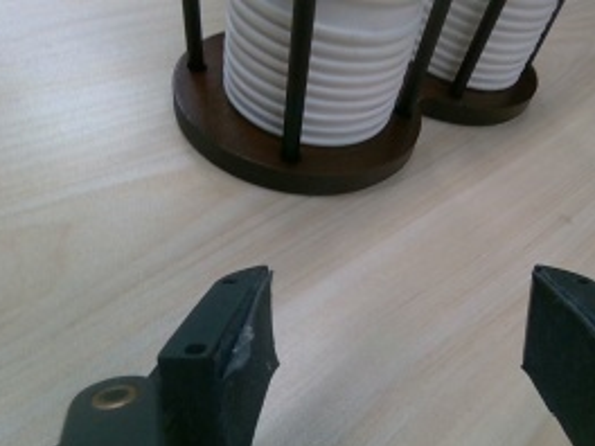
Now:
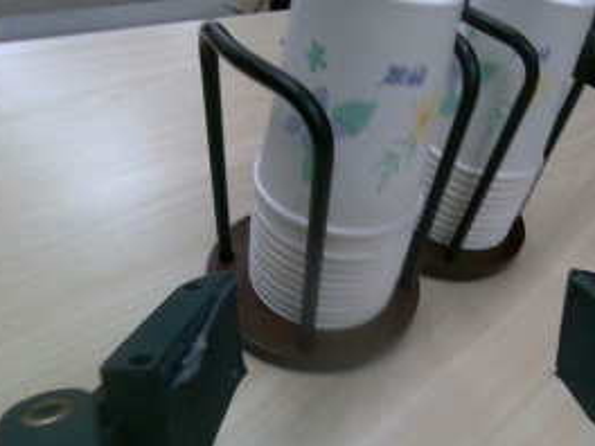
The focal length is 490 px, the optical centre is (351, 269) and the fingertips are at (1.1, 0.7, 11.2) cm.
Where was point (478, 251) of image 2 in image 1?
[486, 91]
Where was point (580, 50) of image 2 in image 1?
out of view
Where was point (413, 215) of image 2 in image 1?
[416, 24]
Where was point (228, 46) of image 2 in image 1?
out of view
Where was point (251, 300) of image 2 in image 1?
[226, 111]
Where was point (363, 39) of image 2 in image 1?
out of view
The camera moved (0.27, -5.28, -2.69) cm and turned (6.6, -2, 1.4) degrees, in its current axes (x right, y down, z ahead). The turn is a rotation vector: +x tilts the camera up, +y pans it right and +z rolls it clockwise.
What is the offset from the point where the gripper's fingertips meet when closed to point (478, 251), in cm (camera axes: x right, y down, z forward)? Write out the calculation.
Same point in image 1: (486, 91)
Lens distortion: small
Corrected for the turn = (486, 91) rotated by (-6.6, 2, -1.4) degrees = (496, 148)
Shift in y = 148 - 251 = -103 px
Pixels from centre = 148 - 269 = -121 px
Depth = (focal length × move down - pixels from centre × move ahead) / shift = (490 × (-5.28) - (-121) × (-2.69)) / (-103) = (-2587.2 - 325.49) / (-103) = -2912.69 / (-103) = 28.3 cm
Right of the camera = (x - centre x) × depth / focal length = (478 - 351) × 28.3 / 490 = 7.3 cm
Down from the camera = (y - centre y) × depth / focal length = (251 - 269) × 28.3 / 490 = -1.0 cm
From the fingertips = (right, down, depth) - fingertips = (7.3, -1.0, 28.3) - (1.1, 0.7, 11.2) = (6.2, -1.7, 17.1) cm
Between the fingers? no
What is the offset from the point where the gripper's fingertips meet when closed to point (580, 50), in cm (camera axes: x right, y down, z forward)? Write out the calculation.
Same point in image 1: out of view, so can't triangulate
Depth by eye ≈ 22.0 cm
Right of the camera = (x - centre x) × depth / focal length = (580 - 351) × 22.0 / 490 = 10.3 cm
Down from the camera = (y - centre y) × depth / focal length = (50 - 269) × 22.0 / 490 = -9.8 cm
From the fingertips = (right, down, depth) - fingertips = (10.3, -9.8, 22.0) - (1.1, 0.7, 11.2) = (9.2, -10.5, 10.8) cm
Between the fingers? no
